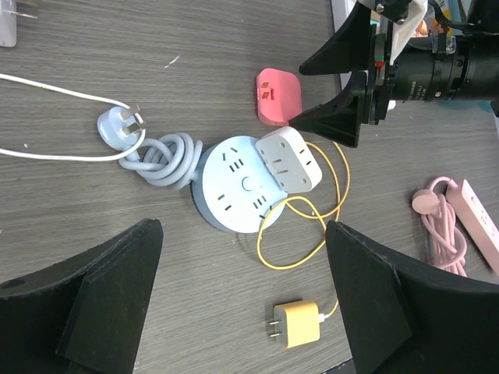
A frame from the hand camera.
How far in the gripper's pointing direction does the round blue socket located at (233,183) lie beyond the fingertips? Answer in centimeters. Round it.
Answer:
about 12 cm
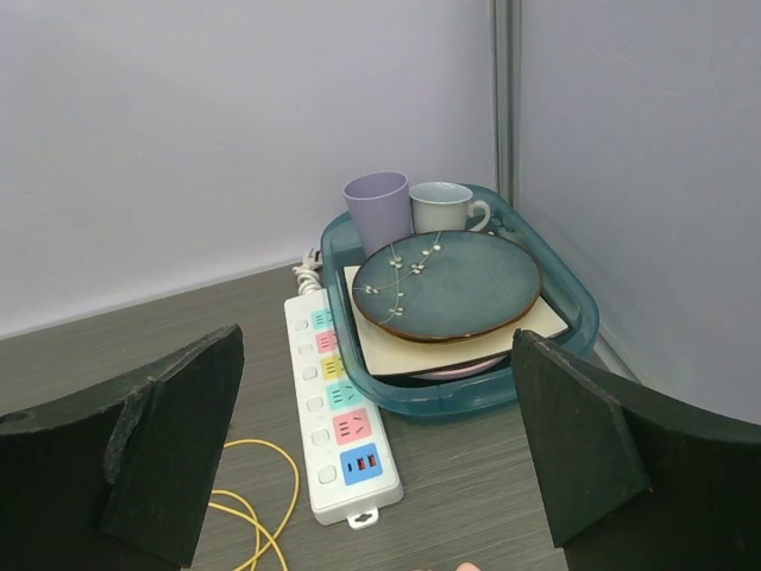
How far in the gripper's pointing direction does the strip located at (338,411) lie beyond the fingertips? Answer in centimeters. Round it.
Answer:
about 12 cm
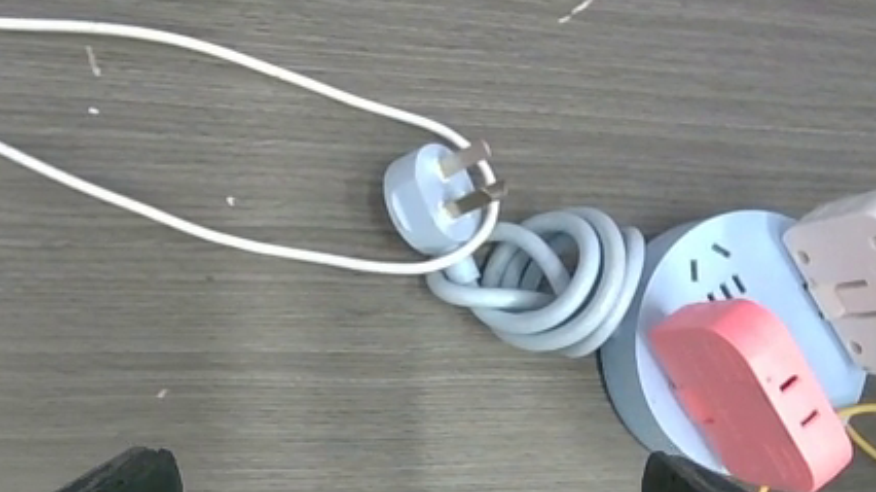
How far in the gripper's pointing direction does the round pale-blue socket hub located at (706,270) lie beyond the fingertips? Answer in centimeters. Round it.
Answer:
about 13 cm
